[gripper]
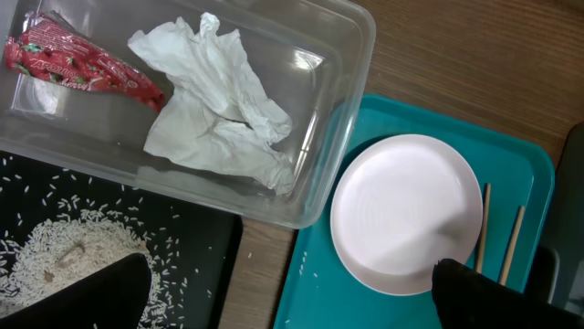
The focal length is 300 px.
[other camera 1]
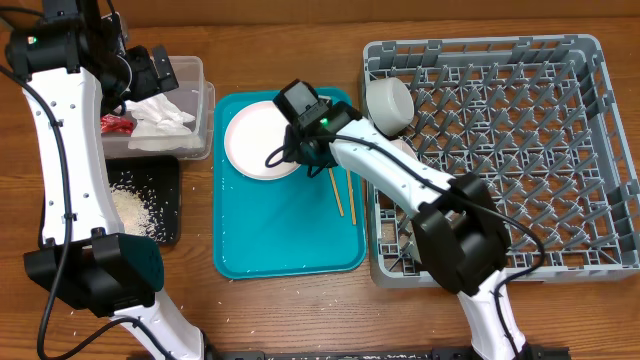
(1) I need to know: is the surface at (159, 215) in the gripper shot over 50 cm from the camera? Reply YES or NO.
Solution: NO
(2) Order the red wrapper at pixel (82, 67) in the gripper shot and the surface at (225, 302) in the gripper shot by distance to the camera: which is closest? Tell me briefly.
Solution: The red wrapper at pixel (82, 67) in the gripper shot is nearer the lens.
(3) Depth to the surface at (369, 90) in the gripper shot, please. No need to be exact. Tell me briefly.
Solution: Maybe 35 cm.
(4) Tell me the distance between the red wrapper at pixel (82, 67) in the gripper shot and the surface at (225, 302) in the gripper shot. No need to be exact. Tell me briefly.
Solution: 29 cm or so.
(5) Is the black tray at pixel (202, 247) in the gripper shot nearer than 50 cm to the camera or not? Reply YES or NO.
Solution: YES
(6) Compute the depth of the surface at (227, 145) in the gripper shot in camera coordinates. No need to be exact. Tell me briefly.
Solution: The surface at (227, 145) in the gripper shot sits about 29 cm away.
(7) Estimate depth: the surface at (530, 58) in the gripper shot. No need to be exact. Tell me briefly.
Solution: Estimated at 38 cm.
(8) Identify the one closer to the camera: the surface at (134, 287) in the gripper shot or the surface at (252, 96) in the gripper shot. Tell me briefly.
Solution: The surface at (134, 287) in the gripper shot, I think.
